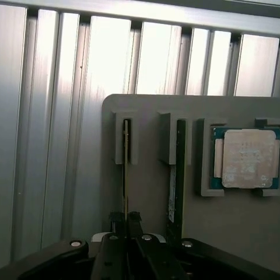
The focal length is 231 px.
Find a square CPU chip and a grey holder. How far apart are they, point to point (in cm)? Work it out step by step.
Square CPU chip: pixel (248, 158), depth ~ 16.5 cm
Grey holder: pixel (156, 105), depth ~ 17.6 cm
Difference in the image plane ~ 7.6 cm
Depth difference = 17.6 - 16.5 = 1.1 cm
Distance = sqrt(difference in the image plane**2 + depth difference**2) = sqrt(7.6**2 + 1.1**2) = 7.7 cm
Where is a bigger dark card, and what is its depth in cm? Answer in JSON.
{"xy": [180, 176], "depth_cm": 15.5}
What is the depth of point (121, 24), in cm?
17.7
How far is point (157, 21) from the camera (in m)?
0.178
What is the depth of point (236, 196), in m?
0.181
